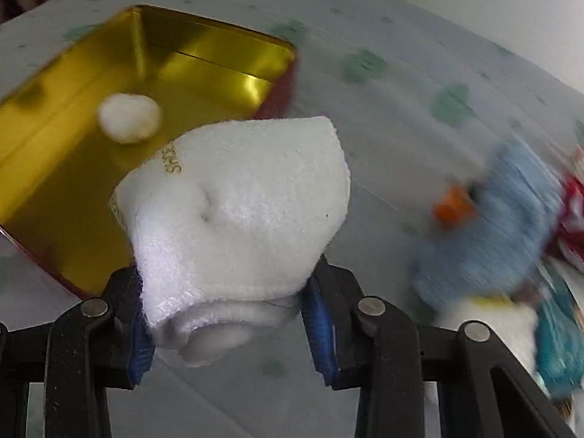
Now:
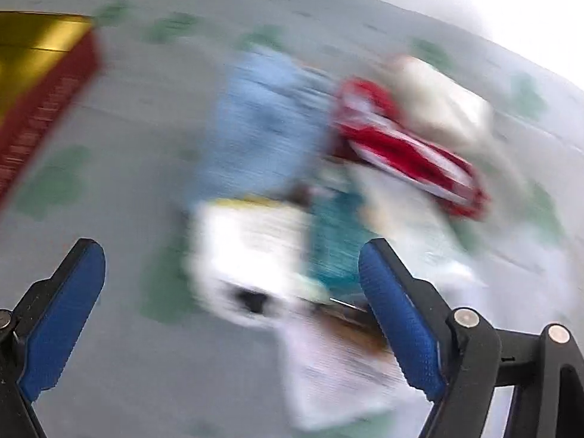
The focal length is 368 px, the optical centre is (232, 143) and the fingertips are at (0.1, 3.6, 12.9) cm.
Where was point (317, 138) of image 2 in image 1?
[544, 238]
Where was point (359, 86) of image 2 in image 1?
[577, 188]
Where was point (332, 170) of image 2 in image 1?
[544, 267]
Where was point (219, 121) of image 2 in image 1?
[486, 216]
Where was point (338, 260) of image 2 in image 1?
[560, 361]
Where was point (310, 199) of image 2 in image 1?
[539, 301]
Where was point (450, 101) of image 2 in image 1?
out of view
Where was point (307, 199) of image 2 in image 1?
[534, 300]
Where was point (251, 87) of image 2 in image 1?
[520, 187]
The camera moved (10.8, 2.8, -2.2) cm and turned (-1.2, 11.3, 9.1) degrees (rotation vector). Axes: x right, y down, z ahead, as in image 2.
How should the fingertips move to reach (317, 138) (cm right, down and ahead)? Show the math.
Same point in image 1: (544, 238)
Lens distortion: too large to triangulate
Estimated depth ≈ 21.0 cm
Right of the camera ≈ 5.0 cm
Down from the camera ≈ -0.3 cm
From the fingertips = (right, down, depth) - fingertips = (5.0, -0.3, 21.0) - (0.1, 3.6, 12.9) = (4.9, -3.9, 8.1) cm
If I closed now, would that point be between the fingertips? no
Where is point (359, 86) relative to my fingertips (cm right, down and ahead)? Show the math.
Same point in image 1: (577, 188)
Lens distortion: too large to triangulate
Estimated depth ≈ 21.6 cm
Right of the camera ≈ 7.9 cm
Down from the camera ≈ -3.6 cm
From the fingertips = (right, down, depth) - fingertips = (7.9, -3.6, 21.6) - (0.1, 3.6, 12.9) = (7.8, -7.2, 8.7) cm
If I closed now, would that point be between the fingertips? no
